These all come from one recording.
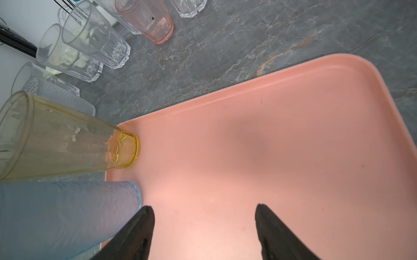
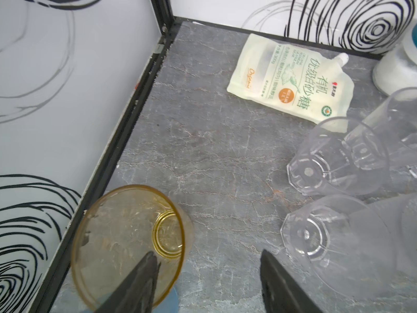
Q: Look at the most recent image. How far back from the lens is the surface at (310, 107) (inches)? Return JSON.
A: {"estimate_in": 11.6}
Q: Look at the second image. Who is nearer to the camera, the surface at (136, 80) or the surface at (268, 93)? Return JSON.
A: {"estimate": "surface at (268, 93)"}
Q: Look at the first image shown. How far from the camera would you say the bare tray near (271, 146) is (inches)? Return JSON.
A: {"estimate_in": 6.9}
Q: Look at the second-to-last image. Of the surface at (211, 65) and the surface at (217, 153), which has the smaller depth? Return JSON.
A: {"estimate": "surface at (217, 153)"}
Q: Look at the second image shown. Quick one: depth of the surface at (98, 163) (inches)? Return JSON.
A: {"estimate_in": 13.6}
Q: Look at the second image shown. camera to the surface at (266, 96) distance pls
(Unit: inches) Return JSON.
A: {"estimate_in": 12.2}
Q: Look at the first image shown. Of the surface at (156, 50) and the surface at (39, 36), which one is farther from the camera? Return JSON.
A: {"estimate": "surface at (39, 36)"}
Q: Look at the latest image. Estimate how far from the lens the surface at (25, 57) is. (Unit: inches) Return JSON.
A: {"estimate_in": 8.1}
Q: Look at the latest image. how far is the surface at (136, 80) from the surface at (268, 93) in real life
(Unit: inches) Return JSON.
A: {"estimate_in": 11.2}
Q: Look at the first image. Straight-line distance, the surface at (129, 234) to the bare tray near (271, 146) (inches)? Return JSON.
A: {"estimate_in": 6.3}
